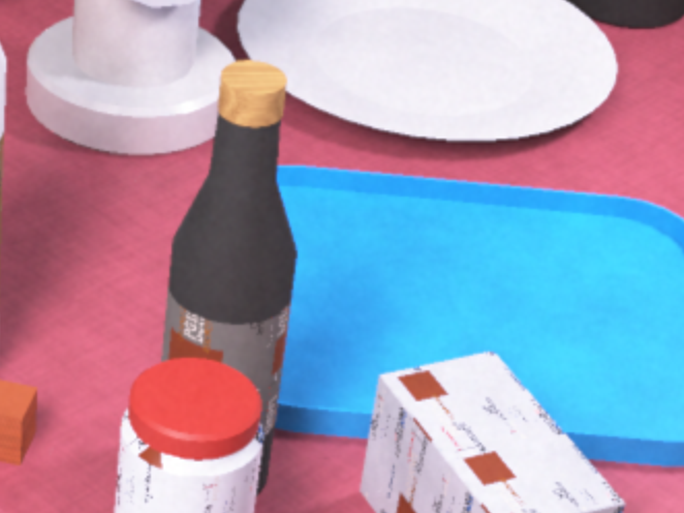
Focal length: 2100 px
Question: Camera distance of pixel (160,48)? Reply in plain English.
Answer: That's 1.31m.

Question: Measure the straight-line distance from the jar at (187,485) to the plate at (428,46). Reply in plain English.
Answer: That's roughly 0.61m.

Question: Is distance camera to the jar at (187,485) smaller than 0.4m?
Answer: no

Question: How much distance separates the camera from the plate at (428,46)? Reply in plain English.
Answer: I'd estimate 1.48m.

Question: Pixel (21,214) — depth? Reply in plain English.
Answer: The camera is 1.25m from pixel (21,214).

